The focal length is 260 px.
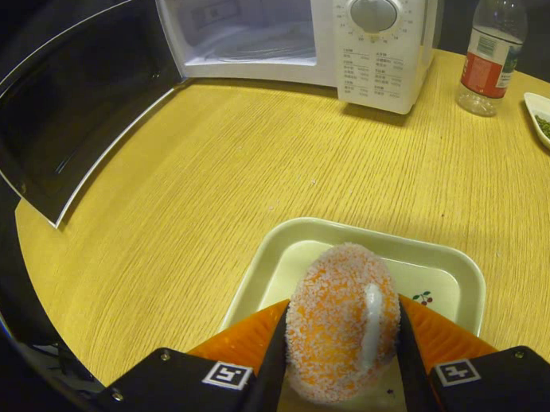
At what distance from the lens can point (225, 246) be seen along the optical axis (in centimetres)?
19.2

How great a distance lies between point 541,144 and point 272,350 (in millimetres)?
330

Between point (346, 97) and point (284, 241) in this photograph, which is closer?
point (284, 241)

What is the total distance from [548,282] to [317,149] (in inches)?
9.37

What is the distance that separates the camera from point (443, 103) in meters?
0.227

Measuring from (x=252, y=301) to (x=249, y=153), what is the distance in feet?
0.511

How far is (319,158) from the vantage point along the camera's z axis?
21.9 centimetres

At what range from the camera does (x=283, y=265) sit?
16.9cm

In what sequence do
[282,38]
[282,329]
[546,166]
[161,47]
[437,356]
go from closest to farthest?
[437,356] < [282,329] < [546,166] < [161,47] < [282,38]

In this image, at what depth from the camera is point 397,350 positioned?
9.2cm

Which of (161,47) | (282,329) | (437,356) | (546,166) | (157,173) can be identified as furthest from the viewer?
(161,47)

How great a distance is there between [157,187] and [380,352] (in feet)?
0.842

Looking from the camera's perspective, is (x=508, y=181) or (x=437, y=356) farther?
(x=508, y=181)

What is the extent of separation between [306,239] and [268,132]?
14.6cm

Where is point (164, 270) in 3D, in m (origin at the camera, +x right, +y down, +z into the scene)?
(-0.096, 0.060, 0.195)

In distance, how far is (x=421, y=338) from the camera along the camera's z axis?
0.269 ft

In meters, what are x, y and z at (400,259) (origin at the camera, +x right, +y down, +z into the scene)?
(0.078, 0.040, 0.144)

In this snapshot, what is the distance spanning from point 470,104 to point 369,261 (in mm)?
246

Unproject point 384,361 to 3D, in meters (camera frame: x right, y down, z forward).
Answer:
(0.042, 0.080, 0.086)

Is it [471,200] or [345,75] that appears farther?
[345,75]

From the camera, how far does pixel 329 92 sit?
0.282 meters

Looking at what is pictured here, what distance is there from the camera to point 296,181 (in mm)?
210

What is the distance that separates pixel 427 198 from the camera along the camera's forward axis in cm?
16.6
